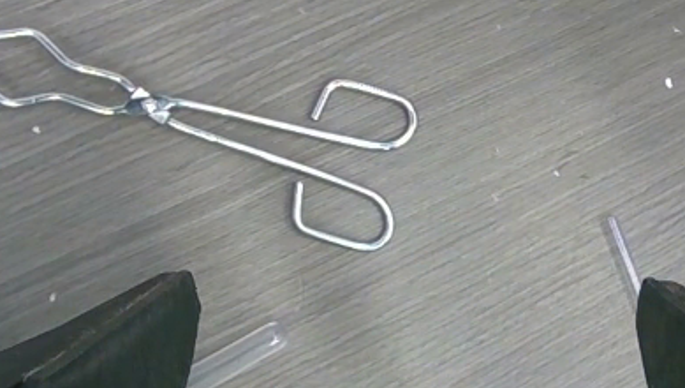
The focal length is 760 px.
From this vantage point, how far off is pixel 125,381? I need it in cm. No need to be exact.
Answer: 12cm
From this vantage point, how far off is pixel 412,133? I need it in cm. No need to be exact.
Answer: 36cm
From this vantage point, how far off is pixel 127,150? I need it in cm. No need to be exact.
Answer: 35cm
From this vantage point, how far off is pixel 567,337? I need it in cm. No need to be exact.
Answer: 36cm
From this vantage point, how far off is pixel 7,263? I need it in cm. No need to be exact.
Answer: 34cm
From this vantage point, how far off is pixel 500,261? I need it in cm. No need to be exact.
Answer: 36cm
